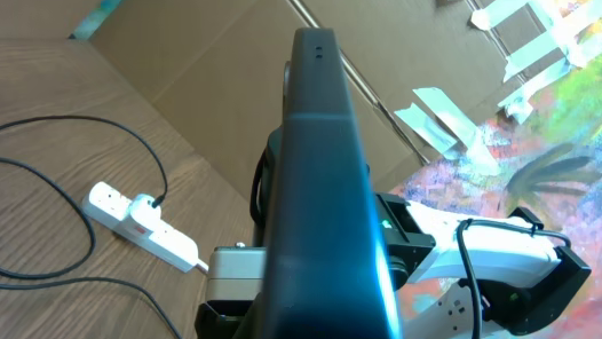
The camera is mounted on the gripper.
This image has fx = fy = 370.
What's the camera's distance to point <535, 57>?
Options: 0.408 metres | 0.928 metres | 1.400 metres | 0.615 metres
0.928 metres
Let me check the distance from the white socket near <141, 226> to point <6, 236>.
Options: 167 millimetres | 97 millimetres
167 millimetres
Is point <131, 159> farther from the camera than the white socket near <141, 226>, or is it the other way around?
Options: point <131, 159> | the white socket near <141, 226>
point <131, 159>
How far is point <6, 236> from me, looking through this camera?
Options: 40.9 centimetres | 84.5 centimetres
40.9 centimetres
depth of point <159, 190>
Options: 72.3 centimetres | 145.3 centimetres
72.3 centimetres
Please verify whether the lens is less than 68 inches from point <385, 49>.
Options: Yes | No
Yes
